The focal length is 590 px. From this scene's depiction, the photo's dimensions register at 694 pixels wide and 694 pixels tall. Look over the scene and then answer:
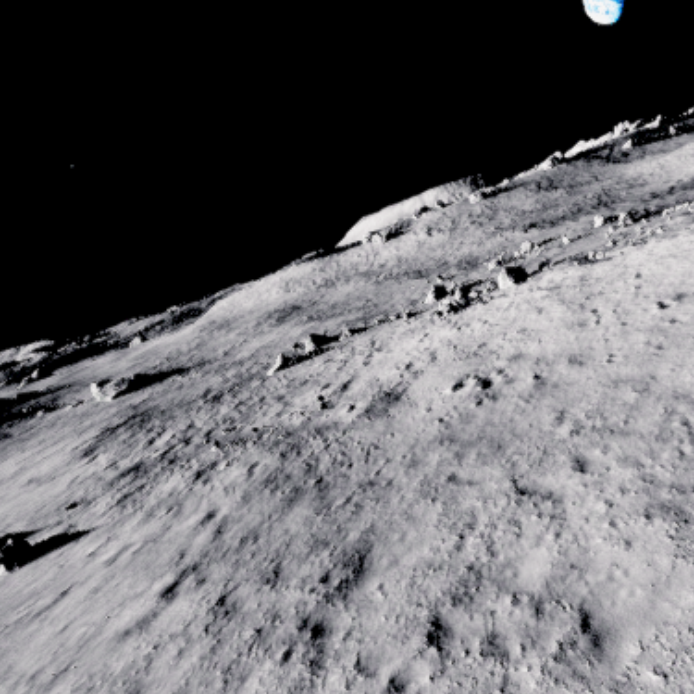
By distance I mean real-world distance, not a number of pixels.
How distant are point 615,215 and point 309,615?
204 ft

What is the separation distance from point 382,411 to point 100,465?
20335mm

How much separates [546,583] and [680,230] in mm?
20470

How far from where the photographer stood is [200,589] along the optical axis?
12.0m

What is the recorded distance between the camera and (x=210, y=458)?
2309 cm

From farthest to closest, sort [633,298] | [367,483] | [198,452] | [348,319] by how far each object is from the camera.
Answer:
1. [348,319]
2. [198,452]
3. [633,298]
4. [367,483]

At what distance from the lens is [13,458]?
48404 millimetres

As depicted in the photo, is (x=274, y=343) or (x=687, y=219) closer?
(x=687, y=219)

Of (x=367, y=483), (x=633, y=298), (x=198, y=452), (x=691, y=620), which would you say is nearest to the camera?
(x=691, y=620)

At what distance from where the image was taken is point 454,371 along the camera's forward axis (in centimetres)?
1980

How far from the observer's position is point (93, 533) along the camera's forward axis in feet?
63.2

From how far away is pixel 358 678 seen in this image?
7798 mm

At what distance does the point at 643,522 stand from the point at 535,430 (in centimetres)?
432

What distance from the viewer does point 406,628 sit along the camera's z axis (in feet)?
27.4

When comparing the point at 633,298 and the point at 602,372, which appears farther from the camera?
the point at 633,298

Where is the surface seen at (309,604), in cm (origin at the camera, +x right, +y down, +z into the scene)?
(-61, 416, 989)

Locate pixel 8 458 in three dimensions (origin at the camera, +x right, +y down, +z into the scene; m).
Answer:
(-28.27, 9.18, 49.59)

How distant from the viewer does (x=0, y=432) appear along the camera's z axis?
74.4 meters

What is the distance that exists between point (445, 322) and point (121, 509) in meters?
17.5

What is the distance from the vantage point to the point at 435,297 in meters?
47.1

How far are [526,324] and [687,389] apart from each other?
33.4 feet

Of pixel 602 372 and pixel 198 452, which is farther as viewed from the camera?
pixel 198 452

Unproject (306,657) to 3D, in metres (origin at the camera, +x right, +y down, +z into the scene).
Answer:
(-0.58, 4.35, 8.60)
